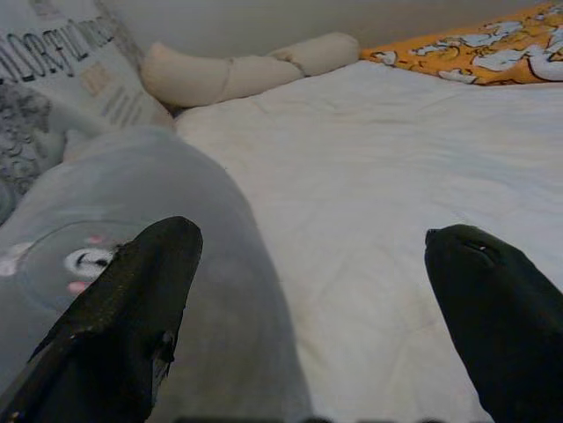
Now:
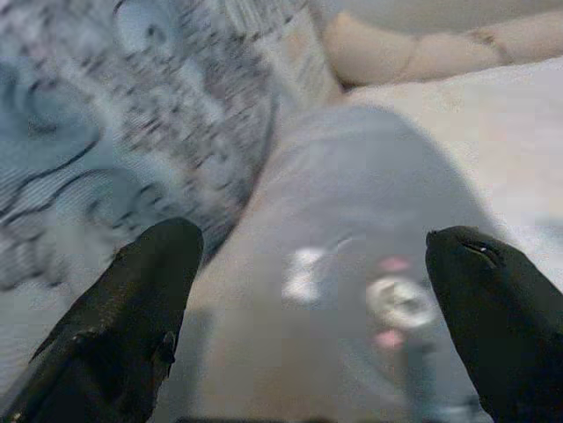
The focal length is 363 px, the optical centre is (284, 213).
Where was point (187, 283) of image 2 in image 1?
on the gripper
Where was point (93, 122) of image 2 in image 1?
out of view
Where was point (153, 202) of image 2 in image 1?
out of view
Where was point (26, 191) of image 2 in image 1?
out of view
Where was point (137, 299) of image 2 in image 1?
on the gripper
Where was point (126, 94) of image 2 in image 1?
out of view
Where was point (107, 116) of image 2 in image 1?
out of view
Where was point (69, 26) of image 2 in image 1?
out of view
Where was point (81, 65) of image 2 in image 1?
out of view
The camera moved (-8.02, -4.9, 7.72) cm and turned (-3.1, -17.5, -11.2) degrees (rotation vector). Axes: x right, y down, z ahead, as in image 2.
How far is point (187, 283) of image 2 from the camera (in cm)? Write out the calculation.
In image 1: it moves with the camera, so can't triangulate
Depth by eye: about 9.5 cm
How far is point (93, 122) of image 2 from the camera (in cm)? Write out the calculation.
In image 1: out of view, so can't triangulate
Depth by eye: about 18.9 cm
